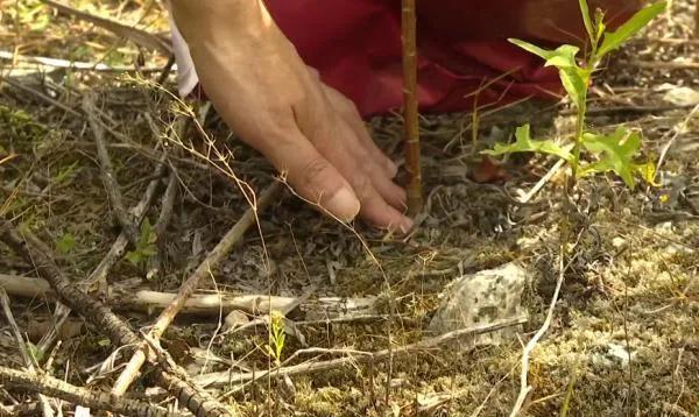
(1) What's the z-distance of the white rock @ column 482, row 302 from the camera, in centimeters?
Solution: 80cm
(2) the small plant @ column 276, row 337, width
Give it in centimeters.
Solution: 1cm
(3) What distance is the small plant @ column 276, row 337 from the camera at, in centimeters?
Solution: 72cm
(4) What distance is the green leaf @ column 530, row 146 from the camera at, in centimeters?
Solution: 77cm
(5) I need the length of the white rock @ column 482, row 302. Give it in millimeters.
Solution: 62mm
